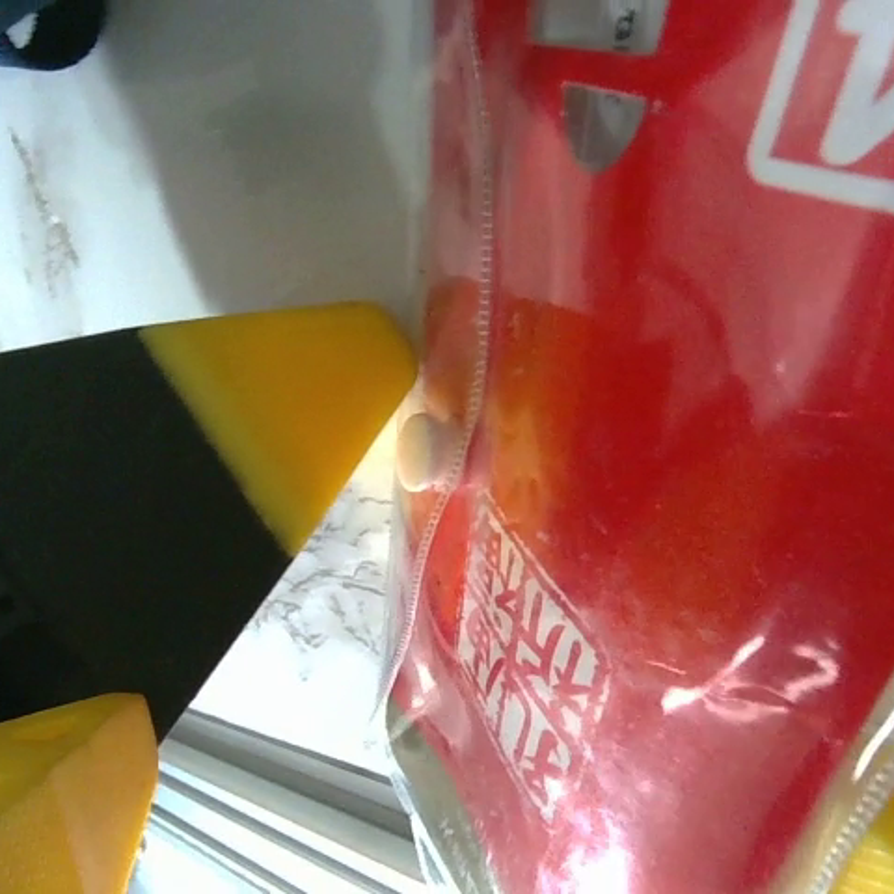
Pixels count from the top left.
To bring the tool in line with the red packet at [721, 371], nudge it right.
